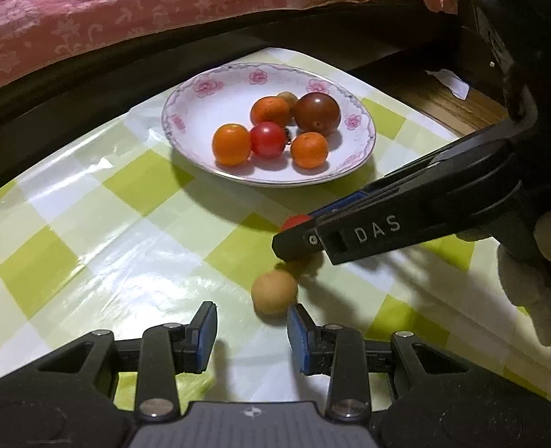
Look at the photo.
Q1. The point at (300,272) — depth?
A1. ~21.1 centimetres

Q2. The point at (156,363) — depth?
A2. ~7.7 centimetres

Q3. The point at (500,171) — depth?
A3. ~8.2 centimetres

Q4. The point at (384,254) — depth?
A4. ~22.9 centimetres

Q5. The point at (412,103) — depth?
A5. ~95.2 centimetres

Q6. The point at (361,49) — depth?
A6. ~62.6 centimetres

